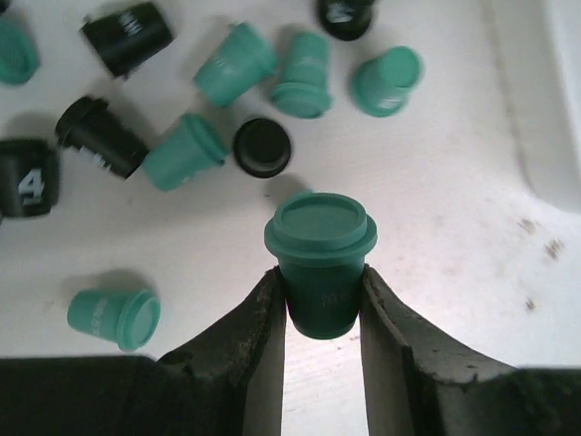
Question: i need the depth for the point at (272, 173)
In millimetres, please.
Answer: It's 236 millimetres away.

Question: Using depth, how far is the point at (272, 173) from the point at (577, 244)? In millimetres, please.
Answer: Somewhere around 216 millimetres.

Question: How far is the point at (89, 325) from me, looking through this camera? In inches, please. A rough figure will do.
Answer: That's 9 inches.

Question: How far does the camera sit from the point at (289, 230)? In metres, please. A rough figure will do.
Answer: 0.12 metres, roughly.

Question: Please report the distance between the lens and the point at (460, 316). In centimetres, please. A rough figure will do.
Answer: Roughly 26 centimetres.

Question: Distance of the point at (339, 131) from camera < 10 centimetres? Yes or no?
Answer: no

